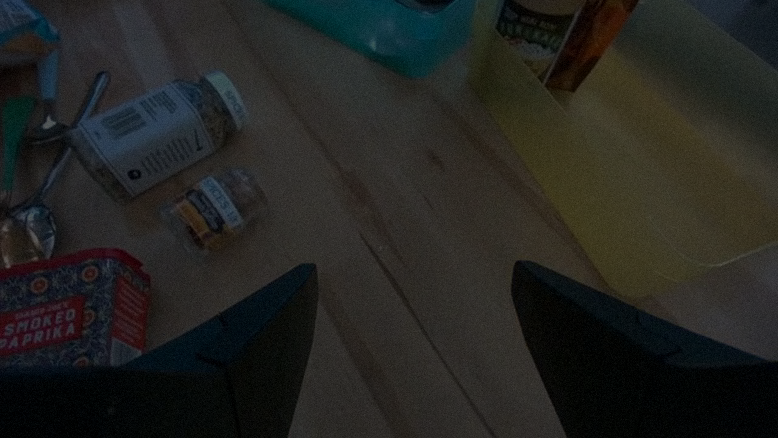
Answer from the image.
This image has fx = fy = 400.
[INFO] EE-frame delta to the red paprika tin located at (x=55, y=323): left 0.165 meters, down 0.054 meters, forward 0.057 meters
